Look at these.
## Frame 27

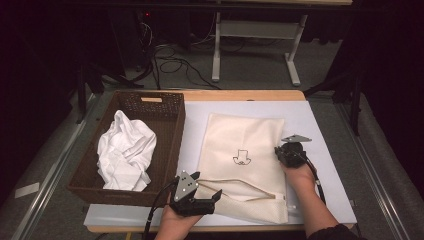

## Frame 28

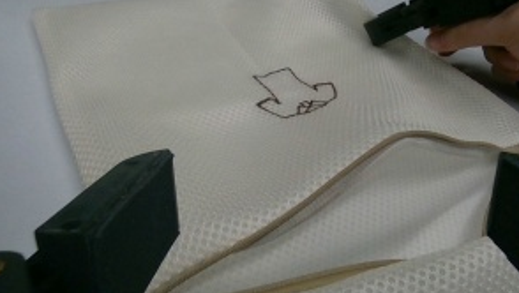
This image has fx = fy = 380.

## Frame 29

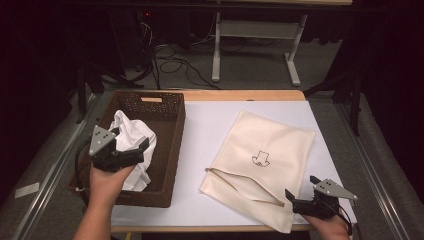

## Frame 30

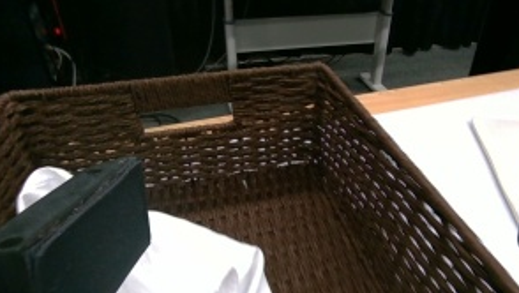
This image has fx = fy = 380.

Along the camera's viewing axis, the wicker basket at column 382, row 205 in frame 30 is 26.4 cm out.
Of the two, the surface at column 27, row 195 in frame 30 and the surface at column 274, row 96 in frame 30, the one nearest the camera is the surface at column 27, row 195 in frame 30.
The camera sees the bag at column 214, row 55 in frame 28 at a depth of 31.6 cm.
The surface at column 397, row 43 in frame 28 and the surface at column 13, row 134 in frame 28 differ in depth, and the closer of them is the surface at column 13, row 134 in frame 28.
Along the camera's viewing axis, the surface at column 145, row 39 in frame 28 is 33.0 cm out.
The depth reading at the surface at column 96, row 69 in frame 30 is 165.2 cm.
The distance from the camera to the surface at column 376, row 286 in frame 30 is 28.3 cm.
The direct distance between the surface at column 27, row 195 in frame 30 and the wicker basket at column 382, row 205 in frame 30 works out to 22.8 cm.
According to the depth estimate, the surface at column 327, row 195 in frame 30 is 36.7 cm from the camera.
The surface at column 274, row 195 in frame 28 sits 19.9 cm from the camera.
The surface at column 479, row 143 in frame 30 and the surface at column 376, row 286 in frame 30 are 26.0 cm apart.
